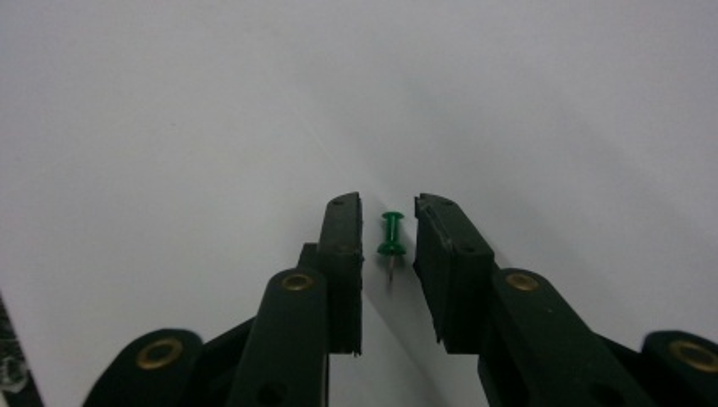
What's the 3D distance the spot at (278,312) to the small green plastic push pin at (390,238)? In inches, please.

Roughly 2.5 inches

The spot at (278,312) is how far from the camera? In inches, please.

Roughly 2.5 inches

What's the camera's distance to the spot at (388,390)? In inches, please.

Roughly 4.3 inches

Could you estimate how far the small green plastic push pin at (390,238) is from the camera? In inches, please.

Roughly 4.7 inches

Are the camera and the spot at (346,99) separated by more than 9 inches? (yes/no)

No

distance the spot at (107,26) and the spot at (390,73)
In inches, please.

Roughly 4.9 inches

The spot at (107,26) — depth? In inches, please.

Roughly 6.2 inches

